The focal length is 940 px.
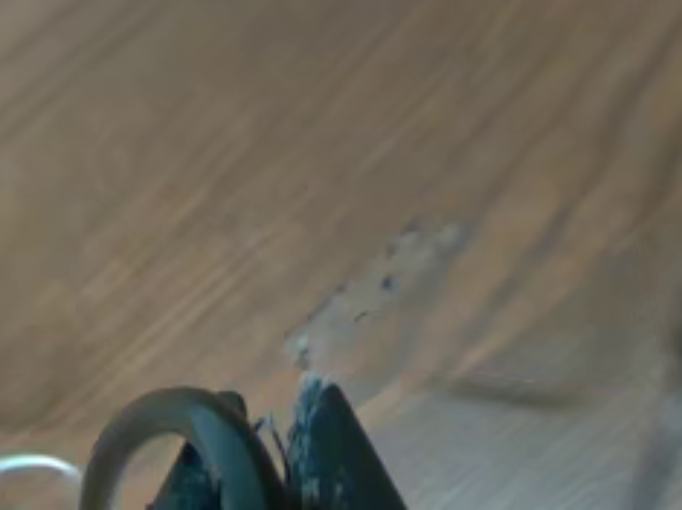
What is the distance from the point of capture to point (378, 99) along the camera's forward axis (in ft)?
1.20

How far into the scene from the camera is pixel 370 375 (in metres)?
0.36

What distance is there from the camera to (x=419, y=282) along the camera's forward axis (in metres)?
0.36

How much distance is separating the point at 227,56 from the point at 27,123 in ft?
0.31

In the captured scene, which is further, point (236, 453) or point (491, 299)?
point (491, 299)

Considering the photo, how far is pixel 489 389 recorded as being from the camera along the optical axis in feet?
1.17

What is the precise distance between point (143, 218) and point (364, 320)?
100 millimetres

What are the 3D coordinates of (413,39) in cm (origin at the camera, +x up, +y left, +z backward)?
(8.4, -2.8, -36.3)

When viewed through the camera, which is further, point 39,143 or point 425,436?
point 39,143

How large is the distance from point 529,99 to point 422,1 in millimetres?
57

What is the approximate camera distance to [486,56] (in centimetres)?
35.7

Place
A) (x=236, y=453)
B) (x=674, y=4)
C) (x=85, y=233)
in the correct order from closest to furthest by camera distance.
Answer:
(x=236, y=453)
(x=674, y=4)
(x=85, y=233)

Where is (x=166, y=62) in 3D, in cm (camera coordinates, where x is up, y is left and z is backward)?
(8.1, 7.3, -38.4)

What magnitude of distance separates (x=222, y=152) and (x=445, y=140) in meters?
0.09

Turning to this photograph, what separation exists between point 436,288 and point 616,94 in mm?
96

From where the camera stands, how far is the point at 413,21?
0.36 metres

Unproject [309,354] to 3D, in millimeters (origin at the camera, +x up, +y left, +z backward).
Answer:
(-38, 13, -370)

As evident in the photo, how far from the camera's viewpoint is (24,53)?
399mm

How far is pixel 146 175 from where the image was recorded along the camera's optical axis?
0.39 metres

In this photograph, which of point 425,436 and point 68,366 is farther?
point 68,366

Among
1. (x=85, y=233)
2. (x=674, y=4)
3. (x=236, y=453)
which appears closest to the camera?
(x=236, y=453)

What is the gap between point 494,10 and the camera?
0.36m
